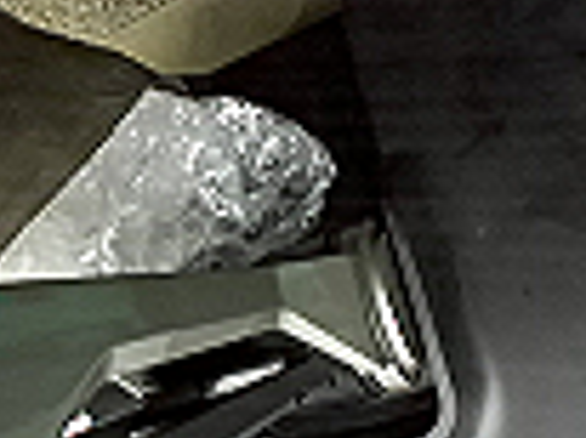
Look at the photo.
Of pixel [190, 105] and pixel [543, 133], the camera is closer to pixel [190, 105].
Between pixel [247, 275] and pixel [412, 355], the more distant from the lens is pixel [412, 355].
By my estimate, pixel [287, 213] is 0.351m from the camera.
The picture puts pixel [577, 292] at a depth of 0.332m.
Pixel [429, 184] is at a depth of 0.394m.
